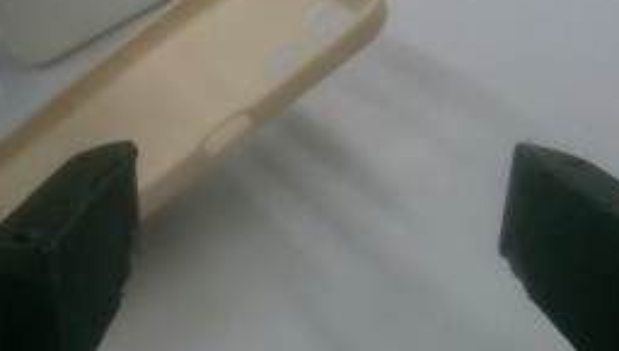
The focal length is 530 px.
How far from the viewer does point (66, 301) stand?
0.068 metres

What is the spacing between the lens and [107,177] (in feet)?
0.268

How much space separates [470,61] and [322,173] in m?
0.095

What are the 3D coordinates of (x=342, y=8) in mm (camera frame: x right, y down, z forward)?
(13, -67, 208)

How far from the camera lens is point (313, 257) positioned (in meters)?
0.208

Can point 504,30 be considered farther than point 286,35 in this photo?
Yes

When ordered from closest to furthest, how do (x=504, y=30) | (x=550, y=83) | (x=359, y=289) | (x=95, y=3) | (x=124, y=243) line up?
1. (x=124, y=243)
2. (x=359, y=289)
3. (x=550, y=83)
4. (x=504, y=30)
5. (x=95, y=3)

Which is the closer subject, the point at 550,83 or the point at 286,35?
the point at 286,35

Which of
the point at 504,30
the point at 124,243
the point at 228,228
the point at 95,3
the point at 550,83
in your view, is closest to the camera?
the point at 124,243

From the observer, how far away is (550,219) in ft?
0.291

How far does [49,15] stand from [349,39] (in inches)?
8.07

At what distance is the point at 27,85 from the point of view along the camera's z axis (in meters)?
0.308

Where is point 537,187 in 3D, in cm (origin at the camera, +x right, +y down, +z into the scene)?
(3.8, 0.2, 9.1)

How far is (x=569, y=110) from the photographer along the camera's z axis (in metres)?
0.232

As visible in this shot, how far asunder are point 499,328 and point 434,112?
10.0 centimetres

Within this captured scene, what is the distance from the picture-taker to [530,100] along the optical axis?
23.8 cm

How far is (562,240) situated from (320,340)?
11.8 cm

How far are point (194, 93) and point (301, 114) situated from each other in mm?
62

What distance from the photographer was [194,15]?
0.776ft

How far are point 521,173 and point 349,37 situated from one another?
10.3cm

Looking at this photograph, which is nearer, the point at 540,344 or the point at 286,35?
the point at 540,344

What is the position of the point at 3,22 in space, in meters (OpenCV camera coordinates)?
(-0.176, -0.088, 0.285)

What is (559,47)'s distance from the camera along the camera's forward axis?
255 millimetres
